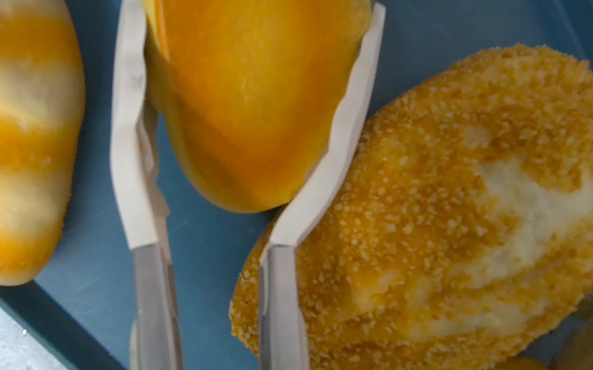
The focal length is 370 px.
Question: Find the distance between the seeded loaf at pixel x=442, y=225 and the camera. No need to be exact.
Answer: 118 mm.

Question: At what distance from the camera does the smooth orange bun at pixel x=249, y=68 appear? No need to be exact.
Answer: 102 mm.

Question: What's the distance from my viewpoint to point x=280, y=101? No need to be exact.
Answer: 107 mm.

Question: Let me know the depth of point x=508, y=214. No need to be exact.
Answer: 124 mm.

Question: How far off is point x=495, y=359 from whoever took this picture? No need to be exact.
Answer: 128 mm.

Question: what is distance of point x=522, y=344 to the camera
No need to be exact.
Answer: 128 mm.

